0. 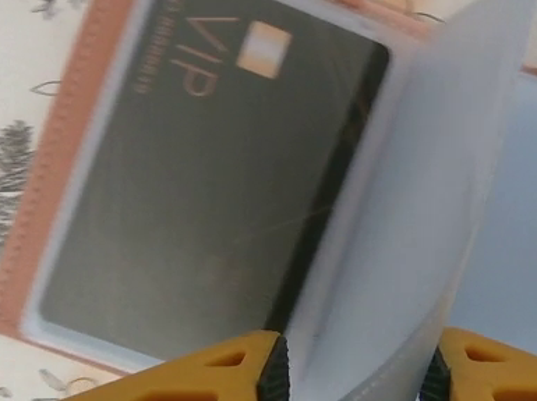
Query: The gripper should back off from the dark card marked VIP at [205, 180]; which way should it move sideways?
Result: right
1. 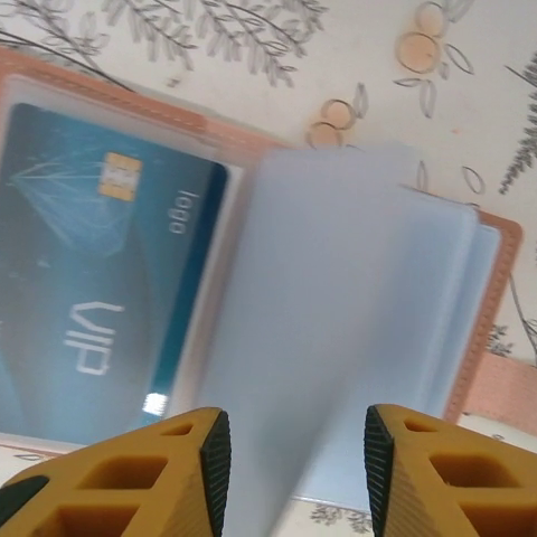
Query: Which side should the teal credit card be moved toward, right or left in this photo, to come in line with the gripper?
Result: right
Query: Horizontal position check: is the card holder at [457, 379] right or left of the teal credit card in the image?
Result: right
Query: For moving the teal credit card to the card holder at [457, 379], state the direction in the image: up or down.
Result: down
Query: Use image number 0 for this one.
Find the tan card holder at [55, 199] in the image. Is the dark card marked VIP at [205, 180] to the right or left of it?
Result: right
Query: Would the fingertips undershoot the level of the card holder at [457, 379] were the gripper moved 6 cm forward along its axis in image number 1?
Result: no
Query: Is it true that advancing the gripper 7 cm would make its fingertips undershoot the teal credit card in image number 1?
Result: no
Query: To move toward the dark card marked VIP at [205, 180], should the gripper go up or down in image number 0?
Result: up
